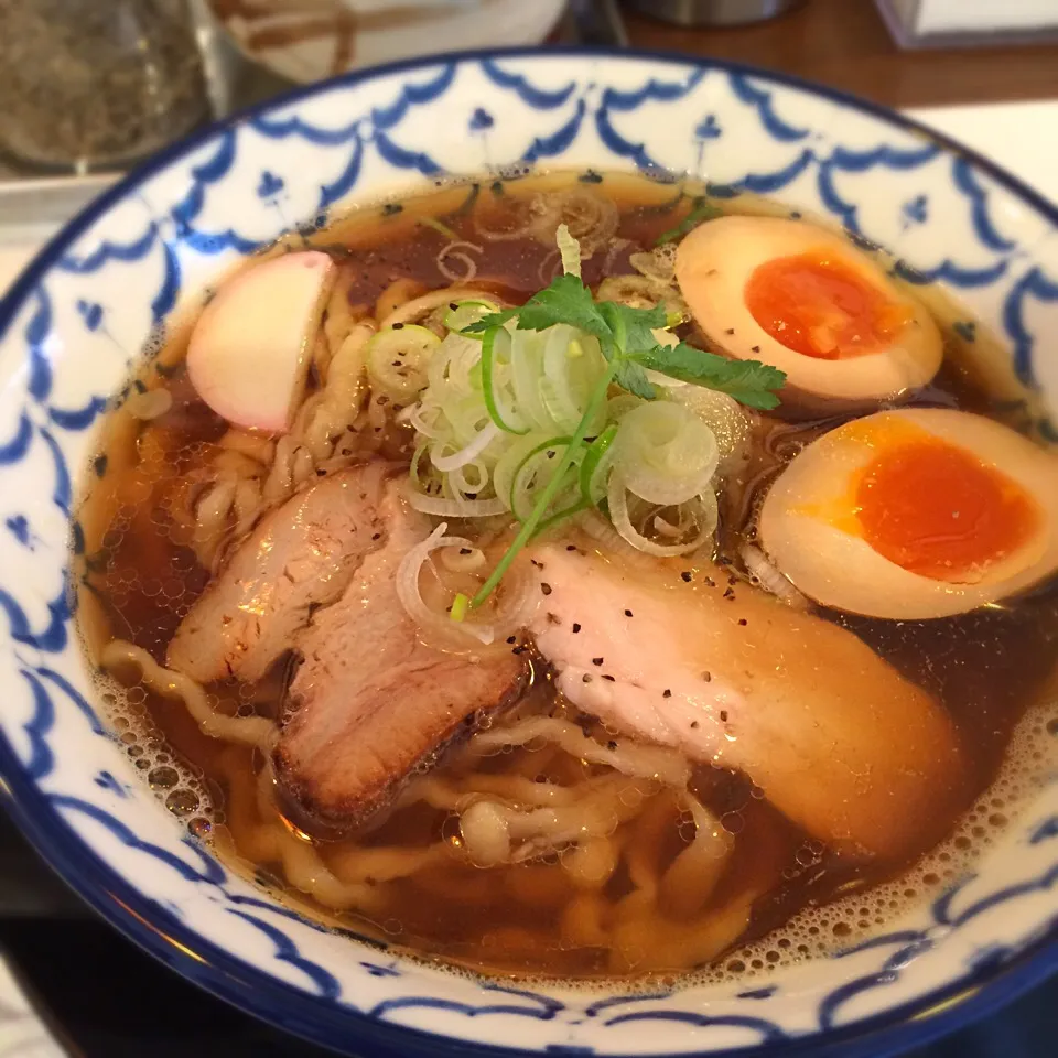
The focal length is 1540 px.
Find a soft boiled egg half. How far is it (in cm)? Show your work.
Location: (806, 308)
Endpoints: (680, 246), (936, 371)
Size in the image = sqrt((936 - 680)^2 + (371 - 246)^2) = 285 px
Physical size ≈ 5.9 cm
Distance = focal length * physical size / size in the image = 1540 * 5.9 / 285 = 31.9 cm
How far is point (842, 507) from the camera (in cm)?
28.1
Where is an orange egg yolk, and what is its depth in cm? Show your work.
Location: (942, 510)
Endpoints: (856, 488), (1035, 532)
Size in the image = sqrt((1035 - 856)^2 + (532 - 488)^2) = 184 px
Physical size ≈ 3.4 cm
Distance = focal length * physical size / size in the image = 1540 * 3.4 / 184 = 28.5 cm
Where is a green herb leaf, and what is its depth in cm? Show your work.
Location: (718, 374)
Endpoints: (636, 354), (780, 388)
Size in the image = sqrt((780 - 636)^2 + (388 - 354)^2) = 148 px
Physical size ≈ 2.6 cm
Distance = focal length * physical size / size in the image = 1540 * 2.6 / 148 = 27.1 cm
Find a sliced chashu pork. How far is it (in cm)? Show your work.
Location: (753, 693)
Endpoints: (535, 564), (961, 806)
Size in the image = sqrt((961 - 535)^2 + (806 - 564)^2) = 490 px
Physical size ≈ 8.5 cm
Distance = focal length * physical size / size in the image = 1540 * 8.5 / 490 = 26.7 cm
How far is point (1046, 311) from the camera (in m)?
0.304
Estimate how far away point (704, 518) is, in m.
0.281
